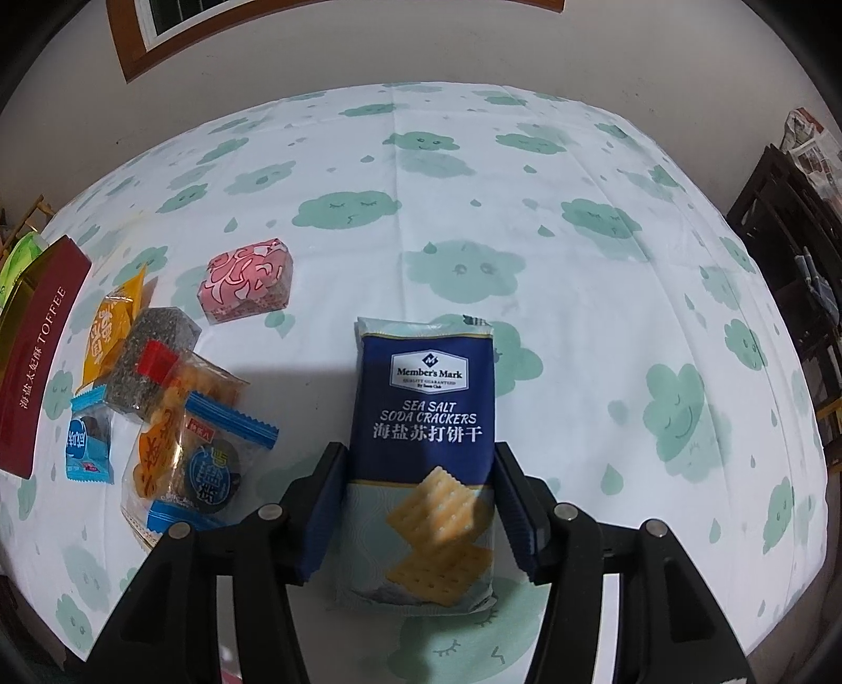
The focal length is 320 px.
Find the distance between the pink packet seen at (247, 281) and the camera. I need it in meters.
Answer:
0.138m
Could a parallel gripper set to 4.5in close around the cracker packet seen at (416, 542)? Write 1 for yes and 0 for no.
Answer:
1
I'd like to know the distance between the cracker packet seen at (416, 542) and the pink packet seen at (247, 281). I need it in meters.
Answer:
0.135m
